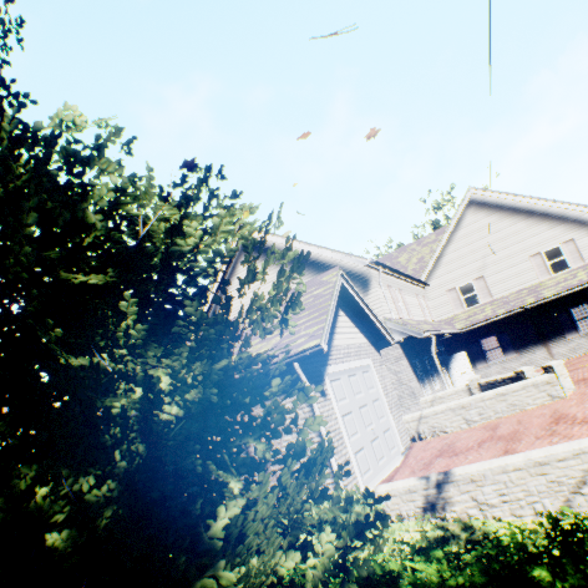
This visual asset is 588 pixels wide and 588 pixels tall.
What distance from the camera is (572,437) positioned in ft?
27.5

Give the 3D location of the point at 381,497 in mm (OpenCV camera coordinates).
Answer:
(485, 1115, 2098)

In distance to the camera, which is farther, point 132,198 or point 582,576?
point 582,576

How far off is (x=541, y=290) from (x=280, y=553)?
76.7 ft

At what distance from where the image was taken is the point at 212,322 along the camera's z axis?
100 inches

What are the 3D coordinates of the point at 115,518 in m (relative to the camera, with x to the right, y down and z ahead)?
(-1.10, 1.41, 2.54)

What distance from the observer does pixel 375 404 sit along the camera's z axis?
1166cm

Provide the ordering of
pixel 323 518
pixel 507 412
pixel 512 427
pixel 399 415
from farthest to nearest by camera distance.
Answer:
pixel 399 415 > pixel 507 412 > pixel 512 427 > pixel 323 518

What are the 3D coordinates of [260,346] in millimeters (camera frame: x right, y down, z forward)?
(-826, 1417, 10555)

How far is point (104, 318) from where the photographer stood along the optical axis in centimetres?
150

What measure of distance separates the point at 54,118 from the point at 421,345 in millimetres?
18259

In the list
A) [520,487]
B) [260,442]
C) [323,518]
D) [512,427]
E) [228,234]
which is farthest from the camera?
[512,427]

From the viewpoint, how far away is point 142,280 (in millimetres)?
2890

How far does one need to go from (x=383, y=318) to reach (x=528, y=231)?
12.5 meters

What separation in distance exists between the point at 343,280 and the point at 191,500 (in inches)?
402

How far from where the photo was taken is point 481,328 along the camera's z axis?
75.6 feet

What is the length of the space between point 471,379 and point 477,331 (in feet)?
33.3

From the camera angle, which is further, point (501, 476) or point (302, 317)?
point (302, 317)

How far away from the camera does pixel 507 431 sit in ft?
33.3

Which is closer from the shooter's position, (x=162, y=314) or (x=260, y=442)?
(x=162, y=314)

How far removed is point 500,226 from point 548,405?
1520 centimetres

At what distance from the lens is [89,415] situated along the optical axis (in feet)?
7.98

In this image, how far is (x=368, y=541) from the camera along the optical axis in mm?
7317
